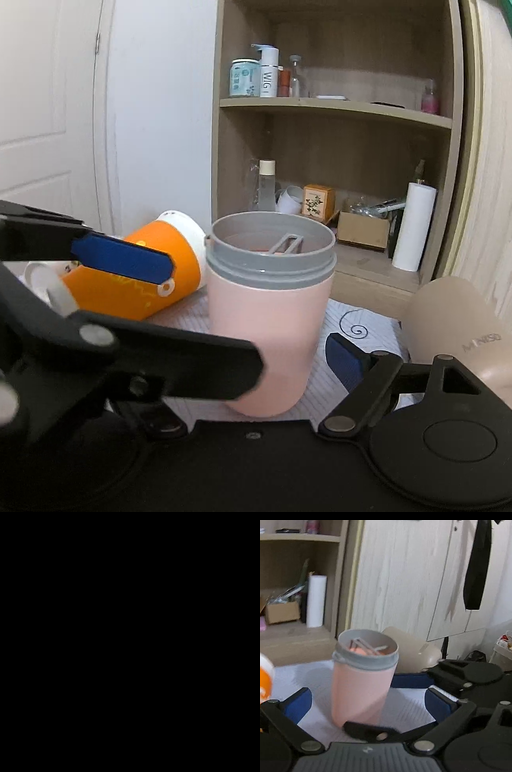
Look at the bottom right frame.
Prompt: Estimate how far from the lens the white table mat at [317, 682] is. Reply in plain English.
Response: 11.0 in.

Prompt: Which of the two, the spot at [317, 664] or the spot at [314, 587], is further from the camera? Reply in plain English.
Response: The spot at [314, 587] lies farther out.

Prompt: In three-dimensional space, how far apart are the white table mat at [317, 682] and the spot at [317, 664]? Reply in plain English.
Response: Around 1.8 in.

